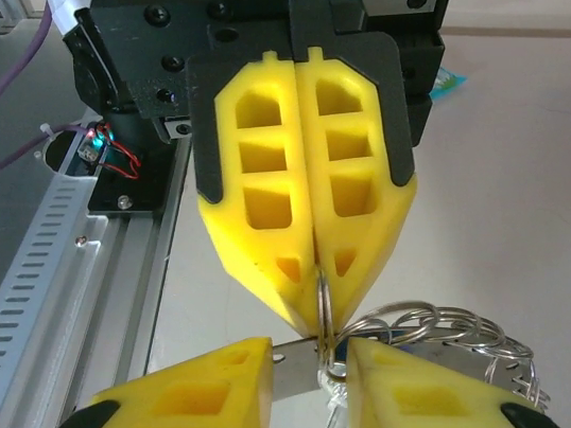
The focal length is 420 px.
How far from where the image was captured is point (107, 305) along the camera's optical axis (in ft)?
1.111

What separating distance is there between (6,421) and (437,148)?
17.66 inches

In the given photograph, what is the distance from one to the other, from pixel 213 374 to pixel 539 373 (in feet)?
1.037

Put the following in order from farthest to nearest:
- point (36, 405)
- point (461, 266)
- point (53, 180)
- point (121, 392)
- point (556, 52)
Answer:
1. point (556, 52)
2. point (53, 180)
3. point (461, 266)
4. point (36, 405)
5. point (121, 392)

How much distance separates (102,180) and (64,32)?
0.136 m

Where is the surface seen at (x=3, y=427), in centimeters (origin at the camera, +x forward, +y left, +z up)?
(28.2, 18.4, -14.0)

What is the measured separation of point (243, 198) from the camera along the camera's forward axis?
94 mm

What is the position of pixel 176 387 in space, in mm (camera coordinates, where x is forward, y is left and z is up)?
(72, 18, -30)

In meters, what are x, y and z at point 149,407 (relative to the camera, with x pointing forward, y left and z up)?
(0.064, 0.021, -0.029)

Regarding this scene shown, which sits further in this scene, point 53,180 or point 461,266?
point 53,180

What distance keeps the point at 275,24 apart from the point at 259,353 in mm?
84

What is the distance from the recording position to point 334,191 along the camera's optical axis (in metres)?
0.098

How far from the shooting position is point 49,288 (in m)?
0.348

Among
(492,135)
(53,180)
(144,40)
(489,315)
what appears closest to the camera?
(144,40)

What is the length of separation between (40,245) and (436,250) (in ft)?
1.156

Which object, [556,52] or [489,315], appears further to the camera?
[556,52]

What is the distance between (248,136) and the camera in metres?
0.097

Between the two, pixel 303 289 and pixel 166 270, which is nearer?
pixel 303 289

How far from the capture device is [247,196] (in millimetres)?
96

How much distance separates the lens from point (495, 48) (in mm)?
607

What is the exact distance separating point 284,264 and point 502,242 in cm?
34.9

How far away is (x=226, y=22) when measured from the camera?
116 mm

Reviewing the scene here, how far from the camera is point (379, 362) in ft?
0.258
